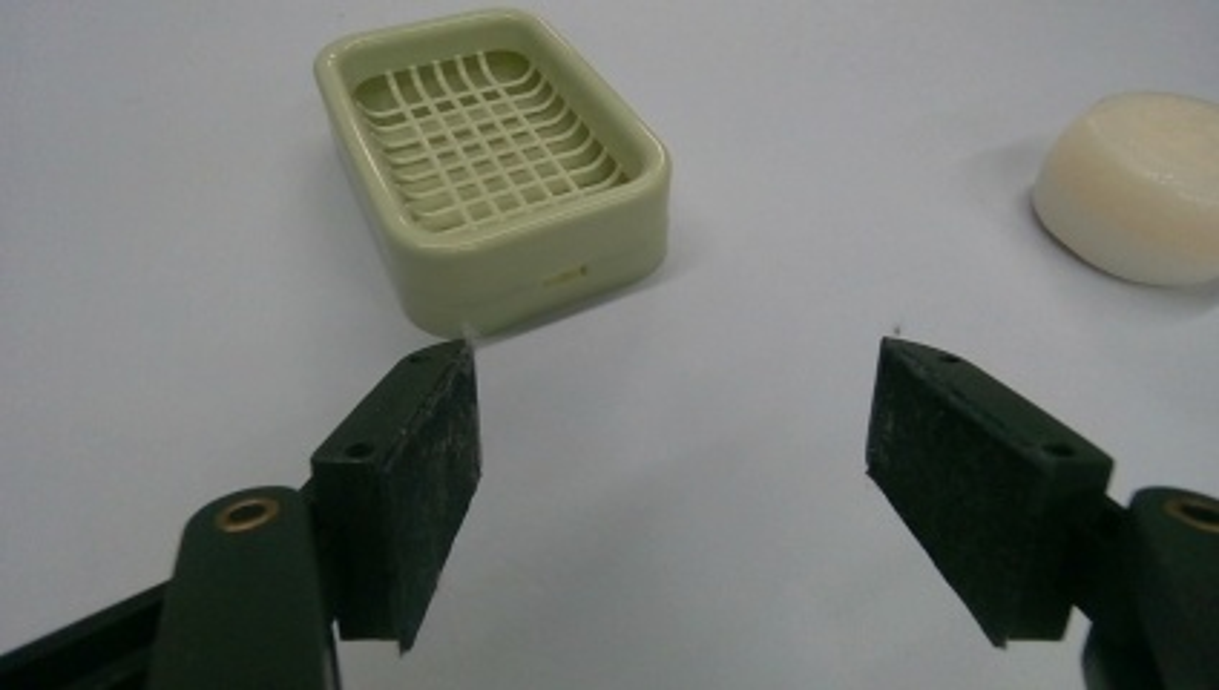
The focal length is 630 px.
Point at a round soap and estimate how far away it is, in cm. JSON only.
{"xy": [1142, 179], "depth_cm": 18.5}
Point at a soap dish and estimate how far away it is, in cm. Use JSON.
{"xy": [490, 159], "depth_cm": 20.2}
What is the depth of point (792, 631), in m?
0.132
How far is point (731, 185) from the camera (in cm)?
22.6
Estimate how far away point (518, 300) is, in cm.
17.4
